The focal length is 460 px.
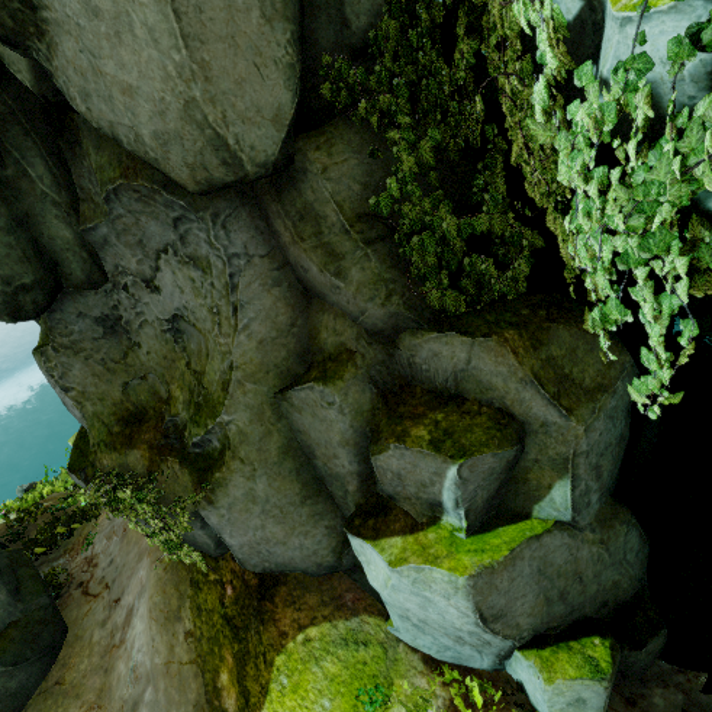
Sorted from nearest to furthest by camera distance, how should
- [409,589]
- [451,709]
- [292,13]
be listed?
[292,13] < [409,589] < [451,709]

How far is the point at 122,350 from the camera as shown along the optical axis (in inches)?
298

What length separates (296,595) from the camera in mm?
7018

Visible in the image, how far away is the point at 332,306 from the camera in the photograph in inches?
237

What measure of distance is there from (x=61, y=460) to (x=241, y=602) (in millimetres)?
51080

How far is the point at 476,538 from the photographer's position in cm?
522

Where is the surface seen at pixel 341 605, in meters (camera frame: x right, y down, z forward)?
(-0.20, 3.70, 6.71)

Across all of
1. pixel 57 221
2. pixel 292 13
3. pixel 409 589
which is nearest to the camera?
pixel 292 13

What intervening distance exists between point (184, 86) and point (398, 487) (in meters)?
4.86

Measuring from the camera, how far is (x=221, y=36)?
4512mm

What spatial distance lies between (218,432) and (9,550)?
796 cm

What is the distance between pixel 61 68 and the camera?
16.6 feet

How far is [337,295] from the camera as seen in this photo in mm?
5770

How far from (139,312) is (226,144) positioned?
3.34 metres

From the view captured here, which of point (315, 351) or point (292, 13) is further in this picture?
point (315, 351)

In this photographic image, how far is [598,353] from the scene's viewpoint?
5.06 m

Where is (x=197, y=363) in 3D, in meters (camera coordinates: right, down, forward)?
(-2.33, 0.13, 7.01)

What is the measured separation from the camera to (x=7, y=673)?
9.23m

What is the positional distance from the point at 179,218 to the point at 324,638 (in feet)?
20.1

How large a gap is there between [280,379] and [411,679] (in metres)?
4.54

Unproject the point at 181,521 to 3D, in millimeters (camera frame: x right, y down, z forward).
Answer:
(-2378, 2289, 6403)

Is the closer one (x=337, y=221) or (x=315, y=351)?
(x=337, y=221)

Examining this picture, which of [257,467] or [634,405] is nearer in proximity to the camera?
[257,467]
